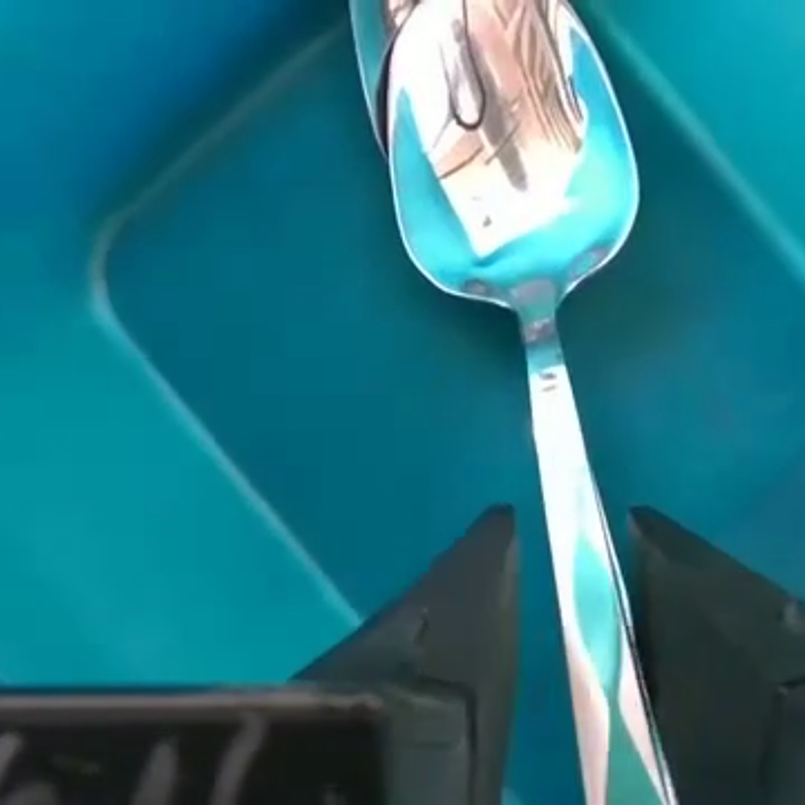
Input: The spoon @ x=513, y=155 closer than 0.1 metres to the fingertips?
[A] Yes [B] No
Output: A
